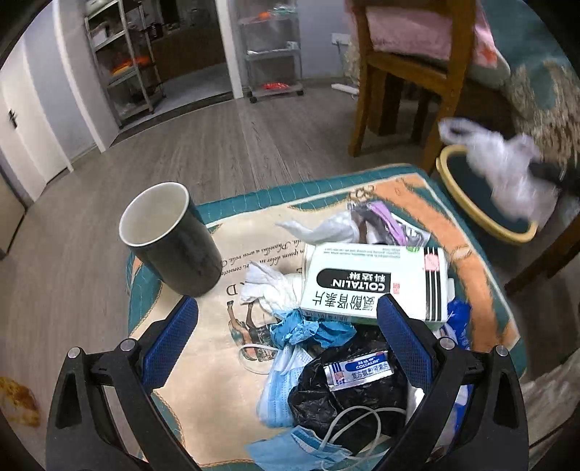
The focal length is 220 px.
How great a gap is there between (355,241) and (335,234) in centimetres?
3.0

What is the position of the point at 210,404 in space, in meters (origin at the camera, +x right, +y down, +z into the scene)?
(-0.078, 0.170, 0.170)

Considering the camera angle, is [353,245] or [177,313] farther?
[353,245]

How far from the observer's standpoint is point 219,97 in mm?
1380

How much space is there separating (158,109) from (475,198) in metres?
2.179

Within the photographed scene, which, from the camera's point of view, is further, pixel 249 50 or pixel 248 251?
pixel 249 50

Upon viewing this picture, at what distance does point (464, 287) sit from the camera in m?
0.218

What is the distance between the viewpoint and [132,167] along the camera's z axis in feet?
2.991

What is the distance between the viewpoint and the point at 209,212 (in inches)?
12.47

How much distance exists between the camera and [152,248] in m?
0.162

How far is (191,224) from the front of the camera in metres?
0.190

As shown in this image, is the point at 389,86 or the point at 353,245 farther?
the point at 389,86

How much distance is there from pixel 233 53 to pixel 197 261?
1.461 meters

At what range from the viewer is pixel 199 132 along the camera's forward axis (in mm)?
1022

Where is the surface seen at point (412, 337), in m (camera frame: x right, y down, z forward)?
(0.048, 0.039, 0.070)

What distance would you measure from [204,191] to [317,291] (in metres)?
0.650

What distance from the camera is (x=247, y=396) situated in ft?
0.581
